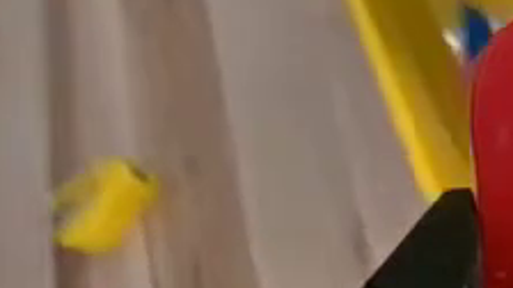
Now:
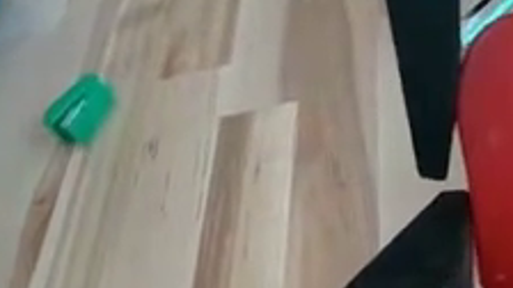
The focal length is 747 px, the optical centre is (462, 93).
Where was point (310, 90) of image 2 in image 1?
out of view
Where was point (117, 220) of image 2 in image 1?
out of view
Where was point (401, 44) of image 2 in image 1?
moved
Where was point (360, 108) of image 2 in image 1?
out of view
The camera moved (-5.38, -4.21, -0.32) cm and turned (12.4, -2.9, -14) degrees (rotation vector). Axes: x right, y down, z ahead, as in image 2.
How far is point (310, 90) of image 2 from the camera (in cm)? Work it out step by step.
In image 1: out of view, so can't triangulate
Estimated depth ≈ 39.4 cm
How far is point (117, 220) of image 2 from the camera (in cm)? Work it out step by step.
In image 1: out of view, so can't triangulate
Estimated depth ≈ 36.6 cm
